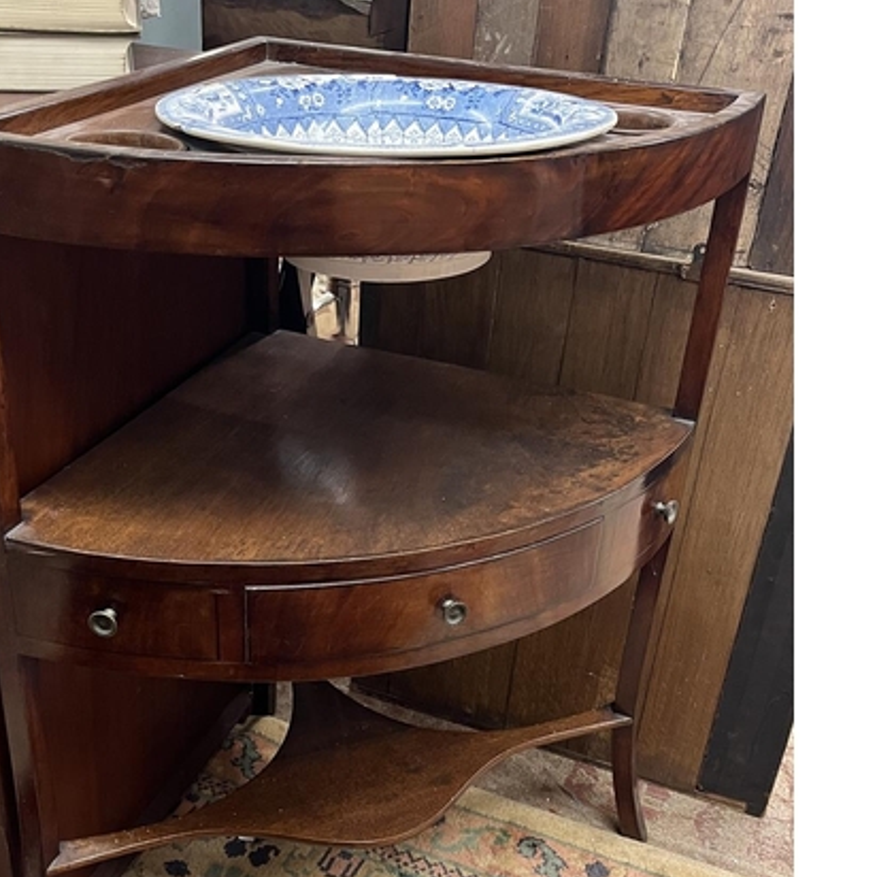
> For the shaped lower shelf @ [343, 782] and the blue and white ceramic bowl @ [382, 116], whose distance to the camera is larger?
shaped lower shelf
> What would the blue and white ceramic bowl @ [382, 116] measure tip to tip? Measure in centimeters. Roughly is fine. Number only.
36
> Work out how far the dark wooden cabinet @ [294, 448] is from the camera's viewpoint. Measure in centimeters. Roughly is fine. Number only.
139
